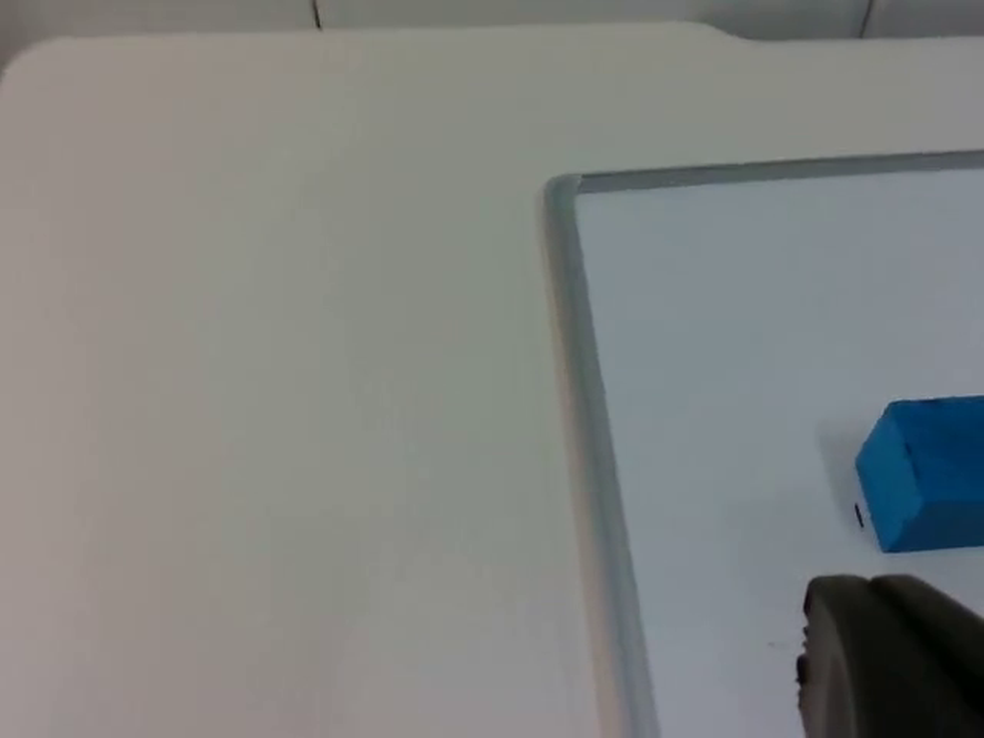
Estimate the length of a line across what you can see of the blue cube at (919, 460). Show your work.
Physical span ≈ 6.5 cm
Endpoints: (919, 400), (919, 549)
Apparent span = 549 − 400 = 149 px
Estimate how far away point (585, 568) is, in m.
0.41
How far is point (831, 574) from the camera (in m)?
0.42
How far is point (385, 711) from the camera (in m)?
0.38
